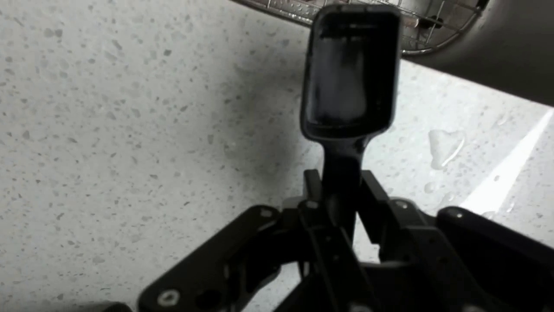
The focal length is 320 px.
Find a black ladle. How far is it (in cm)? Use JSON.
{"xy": [352, 82], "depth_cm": 13.2}
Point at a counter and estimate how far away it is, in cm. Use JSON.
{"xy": [129, 130], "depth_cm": 16.0}
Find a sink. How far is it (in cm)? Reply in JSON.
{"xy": [511, 56], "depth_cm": 33.6}
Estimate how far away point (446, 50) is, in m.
0.398
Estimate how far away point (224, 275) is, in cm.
9.1
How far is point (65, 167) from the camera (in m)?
0.161
